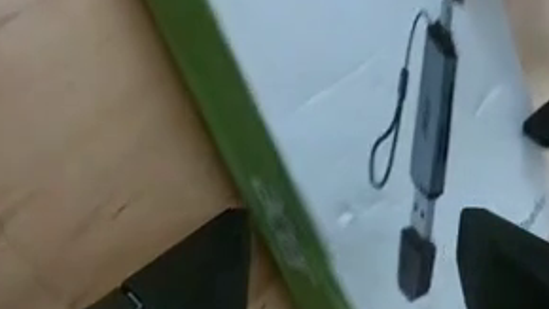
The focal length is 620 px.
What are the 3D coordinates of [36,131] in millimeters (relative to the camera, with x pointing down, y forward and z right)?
(-3, 93, -35)

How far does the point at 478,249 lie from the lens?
0.309 ft

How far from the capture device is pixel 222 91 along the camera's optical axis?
10.1 cm

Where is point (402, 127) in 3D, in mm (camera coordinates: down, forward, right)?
(-5, 123, 26)

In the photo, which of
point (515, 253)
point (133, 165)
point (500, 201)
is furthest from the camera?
point (500, 201)

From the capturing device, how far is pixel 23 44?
91mm

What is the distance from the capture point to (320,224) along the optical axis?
0.108 metres

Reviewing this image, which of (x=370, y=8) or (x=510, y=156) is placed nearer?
(x=370, y=8)

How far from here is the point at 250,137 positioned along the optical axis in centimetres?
10.3

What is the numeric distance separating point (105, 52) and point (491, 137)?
95mm

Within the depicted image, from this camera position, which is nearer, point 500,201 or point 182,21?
point 182,21

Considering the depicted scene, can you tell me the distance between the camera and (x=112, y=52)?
0.100 metres

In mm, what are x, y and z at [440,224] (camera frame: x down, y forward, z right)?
(15, 132, 36)

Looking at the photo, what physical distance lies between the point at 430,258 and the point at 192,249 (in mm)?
62

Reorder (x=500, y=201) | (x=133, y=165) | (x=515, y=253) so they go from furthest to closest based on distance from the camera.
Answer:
(x=500, y=201)
(x=133, y=165)
(x=515, y=253)

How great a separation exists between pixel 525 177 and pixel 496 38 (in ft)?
0.126

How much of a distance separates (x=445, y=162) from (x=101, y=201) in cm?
7.4

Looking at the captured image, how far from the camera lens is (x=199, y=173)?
112 millimetres

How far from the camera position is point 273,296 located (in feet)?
0.406

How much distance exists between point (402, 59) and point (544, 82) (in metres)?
0.098

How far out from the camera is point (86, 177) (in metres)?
0.098

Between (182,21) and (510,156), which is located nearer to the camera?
(182,21)

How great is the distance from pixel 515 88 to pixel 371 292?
74 mm
